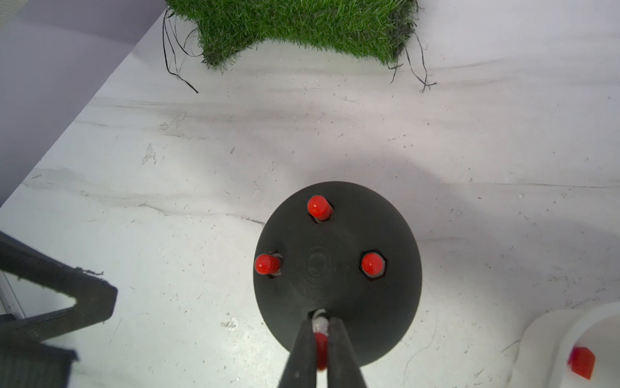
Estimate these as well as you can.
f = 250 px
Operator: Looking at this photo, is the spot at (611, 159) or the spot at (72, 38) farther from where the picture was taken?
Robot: spot at (72, 38)
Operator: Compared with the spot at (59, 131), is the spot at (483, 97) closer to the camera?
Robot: yep
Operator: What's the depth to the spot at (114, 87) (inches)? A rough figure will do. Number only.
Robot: 16
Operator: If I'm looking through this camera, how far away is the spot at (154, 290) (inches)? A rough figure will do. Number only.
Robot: 11
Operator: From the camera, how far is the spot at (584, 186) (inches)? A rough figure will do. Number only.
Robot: 8
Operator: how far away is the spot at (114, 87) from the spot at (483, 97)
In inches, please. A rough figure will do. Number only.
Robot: 21
